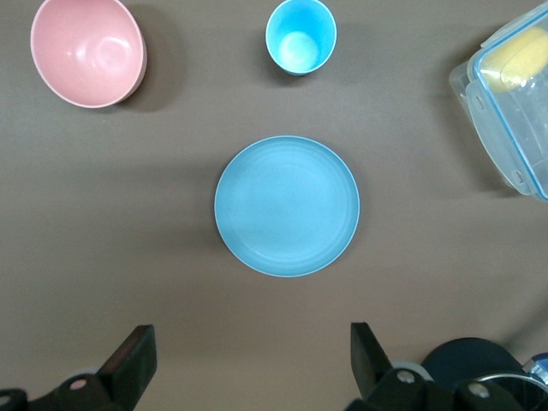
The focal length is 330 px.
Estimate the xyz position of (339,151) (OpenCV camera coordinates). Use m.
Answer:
(0.088, -0.076, 0.459)

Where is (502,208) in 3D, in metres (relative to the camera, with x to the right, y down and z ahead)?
(0.322, 0.002, 0.468)

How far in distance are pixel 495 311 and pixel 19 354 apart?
765mm

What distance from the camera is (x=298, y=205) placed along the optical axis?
1.558 ft

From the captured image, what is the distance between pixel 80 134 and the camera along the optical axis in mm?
466

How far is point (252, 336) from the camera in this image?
1.721 ft

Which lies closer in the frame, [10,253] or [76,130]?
[76,130]

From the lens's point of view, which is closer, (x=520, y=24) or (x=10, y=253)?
(x=520, y=24)

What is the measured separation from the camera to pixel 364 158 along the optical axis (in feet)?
1.510

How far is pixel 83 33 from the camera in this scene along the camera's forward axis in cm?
41.9

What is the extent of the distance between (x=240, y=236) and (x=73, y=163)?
26.4 cm

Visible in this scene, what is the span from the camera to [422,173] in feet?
1.515

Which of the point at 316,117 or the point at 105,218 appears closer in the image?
the point at 316,117

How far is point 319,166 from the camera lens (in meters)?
0.461

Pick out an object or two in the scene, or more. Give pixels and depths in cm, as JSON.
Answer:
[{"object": "blue plate", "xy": [287, 205], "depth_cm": 47.6}]

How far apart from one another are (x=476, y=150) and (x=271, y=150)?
0.283m

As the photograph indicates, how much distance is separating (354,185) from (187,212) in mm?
241

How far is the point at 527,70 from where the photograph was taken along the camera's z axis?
14.30 inches
